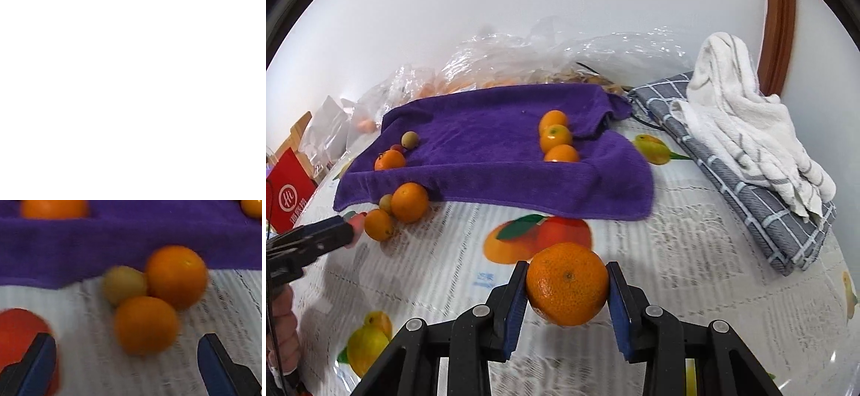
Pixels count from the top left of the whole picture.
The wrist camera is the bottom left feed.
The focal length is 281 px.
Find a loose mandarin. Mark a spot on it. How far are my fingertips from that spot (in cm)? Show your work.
Where the fingertips would meet: at (126, 339), depth ≈ 13.1 cm
Loose mandarin: at (146, 325), depth ≈ 13.1 cm
Ahead = object depth - fingertip depth = 13.1 - 13.1 = 0.0 cm
Right of the fingertips ≈ 0.9 cm
Down from the fingertips ≈ -0.7 cm
Distance = √(ahead² + right² + down²) = √(0.0² + 0.9² + (-0.7)²) = 1.1 cm
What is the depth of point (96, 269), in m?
0.160
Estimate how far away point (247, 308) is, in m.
0.190
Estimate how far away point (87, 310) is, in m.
0.155
